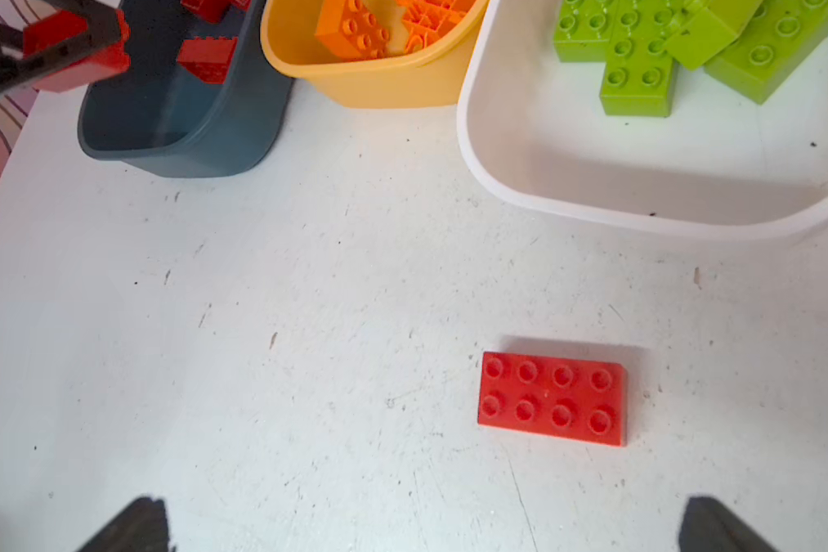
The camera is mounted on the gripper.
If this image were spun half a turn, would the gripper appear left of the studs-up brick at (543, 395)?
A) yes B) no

B

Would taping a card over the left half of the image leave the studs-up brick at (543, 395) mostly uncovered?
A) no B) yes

B

